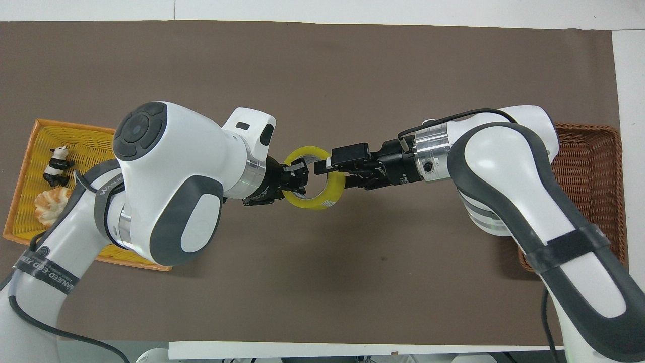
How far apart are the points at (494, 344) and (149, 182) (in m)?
0.837
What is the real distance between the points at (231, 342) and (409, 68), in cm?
80.0
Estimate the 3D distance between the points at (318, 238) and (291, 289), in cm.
14.0
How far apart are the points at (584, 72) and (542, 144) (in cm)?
71.7
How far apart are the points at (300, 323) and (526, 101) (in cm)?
78.7
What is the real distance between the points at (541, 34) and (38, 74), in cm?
129.3
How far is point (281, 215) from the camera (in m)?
0.843
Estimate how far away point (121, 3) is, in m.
0.895
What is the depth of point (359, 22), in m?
0.885
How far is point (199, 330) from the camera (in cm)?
81.7
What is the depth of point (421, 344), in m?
0.816
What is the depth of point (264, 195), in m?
0.523
